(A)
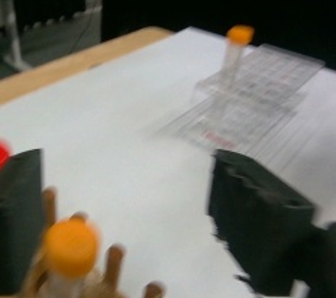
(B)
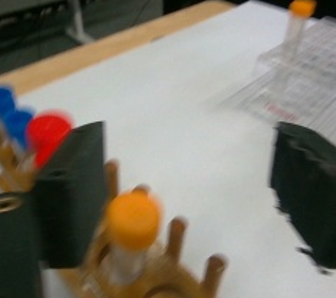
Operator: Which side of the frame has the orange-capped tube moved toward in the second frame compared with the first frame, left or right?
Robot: right
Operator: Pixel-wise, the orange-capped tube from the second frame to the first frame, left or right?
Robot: left
